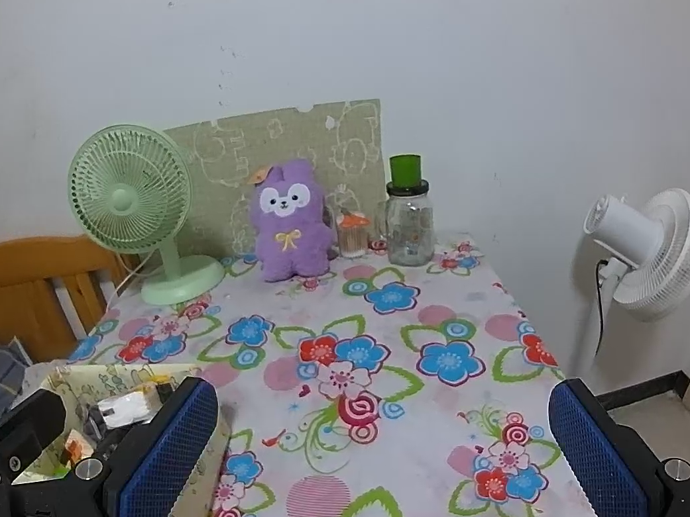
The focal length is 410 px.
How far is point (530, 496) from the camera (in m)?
0.295
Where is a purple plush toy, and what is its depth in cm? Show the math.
Location: (294, 238)
Opposite edges: (253, 226), (323, 215)
Span in pixels = √((323 − 253)² + (226 − 215)²) = 71 px
Physical span ≈ 12.8 cm
Depth = focal length × physical span / span in pixels = 410 × 12.8 / 71 = 73.9 cm
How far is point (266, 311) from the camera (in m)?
0.614
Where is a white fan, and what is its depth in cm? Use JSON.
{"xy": [659, 247], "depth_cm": 67.1}
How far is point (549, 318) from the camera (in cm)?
96.6
